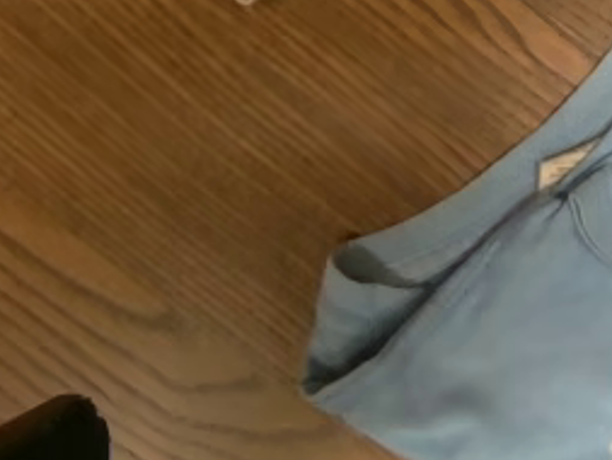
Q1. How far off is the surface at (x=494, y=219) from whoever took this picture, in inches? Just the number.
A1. 10.7

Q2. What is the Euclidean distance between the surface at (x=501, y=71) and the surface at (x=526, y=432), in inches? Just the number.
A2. 5.0

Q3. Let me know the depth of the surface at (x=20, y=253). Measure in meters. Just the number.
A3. 0.309

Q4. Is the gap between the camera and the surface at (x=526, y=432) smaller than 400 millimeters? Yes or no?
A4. yes

